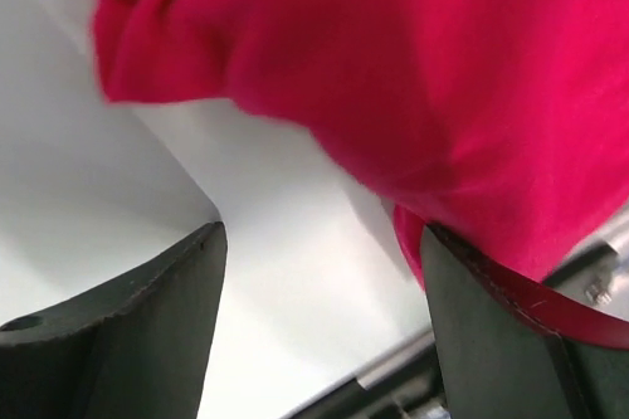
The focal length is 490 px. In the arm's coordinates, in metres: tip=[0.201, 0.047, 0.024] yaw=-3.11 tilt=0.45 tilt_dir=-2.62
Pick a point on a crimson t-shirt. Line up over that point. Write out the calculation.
Crimson t-shirt: at (447, 37)
Going straight down, the gripper lands at: (299, 194)
Error right in the image ≈ 0.031 m
Error up in the image ≈ 0.059 m
Image right, in the arm's axes = (cos(yaw), sin(yaw)) = (cos(-3.11), sin(-3.11)) = (-1.000, -0.032)
Image up, in the arm's axes = (-sin(yaw), cos(yaw)) = (0.032, -1.000)
Move = error right × image right + error up × image up = 0.031 × (-1.000, -0.032) + 0.059 × (0.032, -1.000) = (-0.029, -0.060) m
New position = tip + move = (0.201, 0.047) + (-0.029, -0.060) = (0.172, -0.013) m
Distance to move = √((-0.029)² + (-0.060)²) = 0.067 m
Lined up before the move (within 0.02 m)? 0.067 ≥ 0.02, so no
